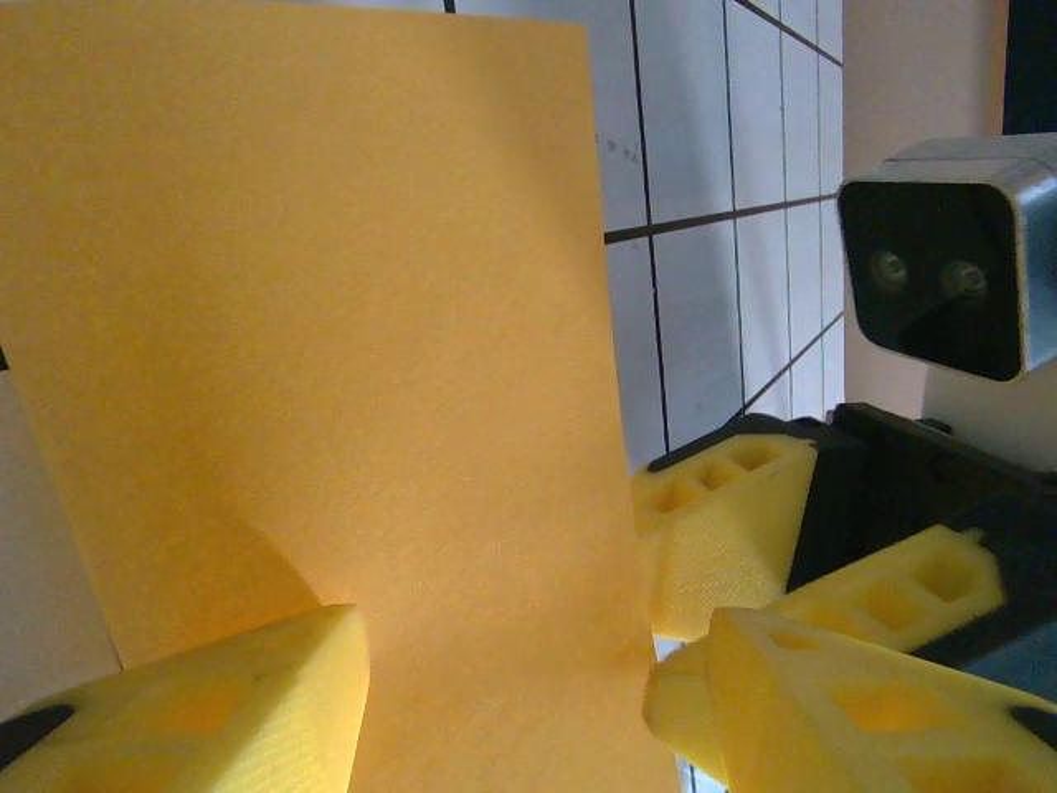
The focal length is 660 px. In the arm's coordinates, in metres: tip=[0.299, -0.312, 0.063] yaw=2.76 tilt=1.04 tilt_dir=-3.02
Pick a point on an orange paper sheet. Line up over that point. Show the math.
Orange paper sheet: pixel (306, 313)
Spot straight below the gripper: (432, 611)
Gap right in the image ~ -0.019 m
Gap up in the image ~ 0.046 m
Image right, in the arm's axes = (cos(yaw), sin(yaw)) = (cos(2.76), sin(2.76)) = (-0.928, 0.372)
Image up, in the arm's axes = (-sin(yaw), cos(yaw)) = (-0.372, -0.928)
Move = gap right * image right + gap up * image up = -0.019 * (-0.928, 0.372) + 0.046 * (-0.372, -0.928) = (0.001, -0.050) m
Target = tip + move = (0.299, -0.312) + (0.001, -0.050) = (0.300, -0.362) m
Length of the move = sqrt(0.001**2 + (-0.050)**2) = 0.050 m
Lined up before the move (within 0.02 m)? 0.050 >= 0.02, so no
